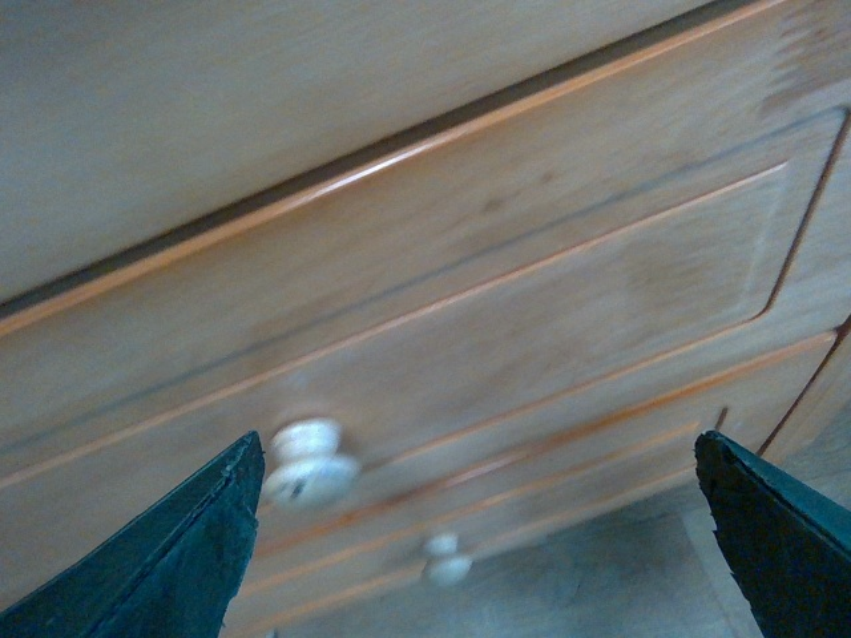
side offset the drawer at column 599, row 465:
7.1 centimeters to the right
